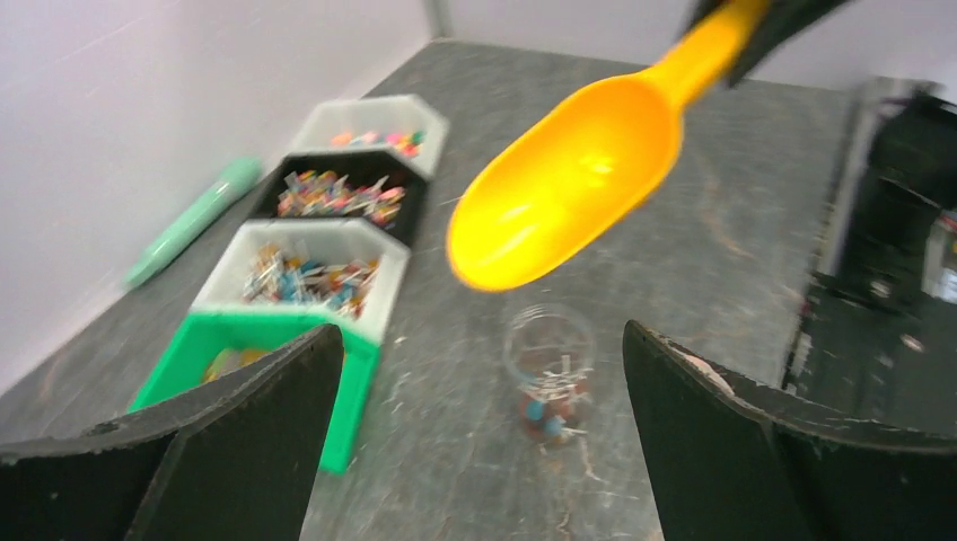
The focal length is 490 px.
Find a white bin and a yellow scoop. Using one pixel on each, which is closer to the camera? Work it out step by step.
White bin: at (340, 241), depth ≈ 52.6 cm
Yellow scoop: at (589, 162), depth ≈ 23.5 cm
Depths: 23.5 < 52.6
Closer: yellow scoop
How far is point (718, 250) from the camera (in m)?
0.51
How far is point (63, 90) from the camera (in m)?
0.53
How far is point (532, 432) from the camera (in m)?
0.42
